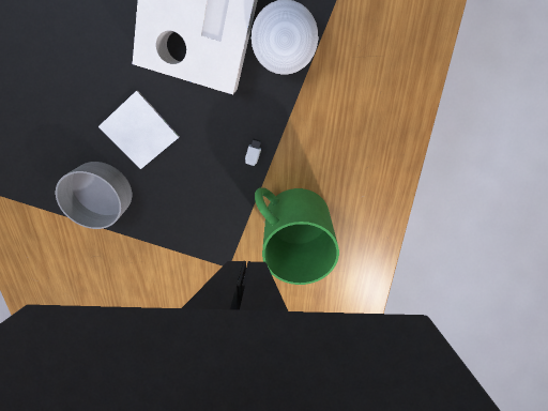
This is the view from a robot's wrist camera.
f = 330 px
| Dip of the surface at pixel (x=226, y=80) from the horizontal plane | 0° |
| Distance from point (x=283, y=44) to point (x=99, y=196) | 31.8cm |
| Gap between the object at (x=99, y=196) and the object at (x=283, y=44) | 23.3cm |
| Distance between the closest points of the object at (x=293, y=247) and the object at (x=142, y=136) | 11.7cm |
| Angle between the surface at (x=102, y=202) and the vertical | 90° |
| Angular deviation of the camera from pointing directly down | 27° |
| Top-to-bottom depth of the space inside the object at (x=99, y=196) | 3.2cm |
